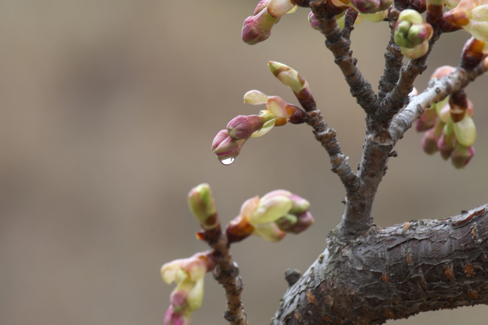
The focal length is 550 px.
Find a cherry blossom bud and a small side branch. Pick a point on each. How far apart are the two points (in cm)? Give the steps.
Cherry blossom bud: at (293, 83), depth ~ 11.5 cm
Small side branch: at (403, 86), depth ~ 11.2 cm
Gap in the image plane ~ 2.2 cm
Depth gap = 11.5 - 11.2 = 0.3 cm
Total distance = sqrt(gap in the image plane**2 + depth gap**2) = sqrt(2.2**2 + 0.3**2) = 2.2 cm
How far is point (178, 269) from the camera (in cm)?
8.9
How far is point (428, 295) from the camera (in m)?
0.13
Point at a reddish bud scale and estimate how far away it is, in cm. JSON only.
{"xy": [457, 105], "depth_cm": 13.8}
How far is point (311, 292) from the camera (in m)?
0.14
